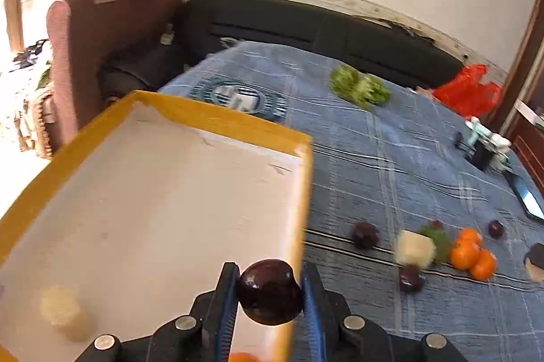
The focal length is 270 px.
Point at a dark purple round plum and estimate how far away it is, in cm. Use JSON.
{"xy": [270, 292], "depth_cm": 10.3}
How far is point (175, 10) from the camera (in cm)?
132.3
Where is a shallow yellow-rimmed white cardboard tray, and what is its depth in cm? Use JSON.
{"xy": [147, 202], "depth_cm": 23.4}
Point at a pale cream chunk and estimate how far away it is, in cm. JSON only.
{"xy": [65, 311], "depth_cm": 12.1}
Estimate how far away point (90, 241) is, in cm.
19.1
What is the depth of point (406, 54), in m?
1.274
